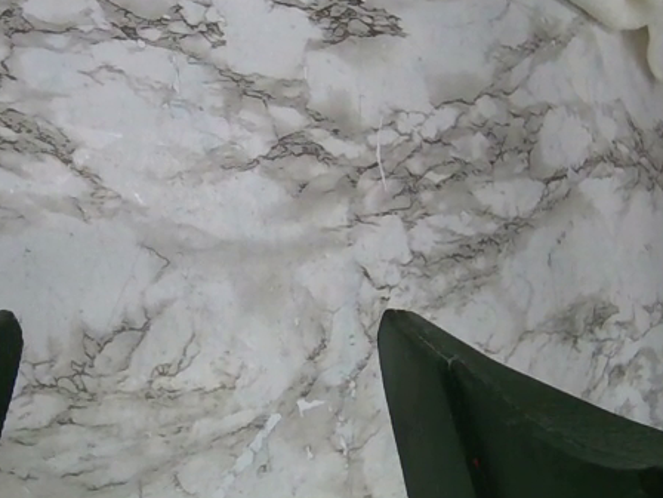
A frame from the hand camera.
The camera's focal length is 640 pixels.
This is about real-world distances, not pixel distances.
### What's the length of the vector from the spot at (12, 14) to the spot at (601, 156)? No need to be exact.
Approximately 437 mm.

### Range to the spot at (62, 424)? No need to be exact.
Approximately 245 mm.

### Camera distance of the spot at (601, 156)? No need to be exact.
Approximately 521 mm.

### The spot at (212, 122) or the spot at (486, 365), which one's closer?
The spot at (486, 365).

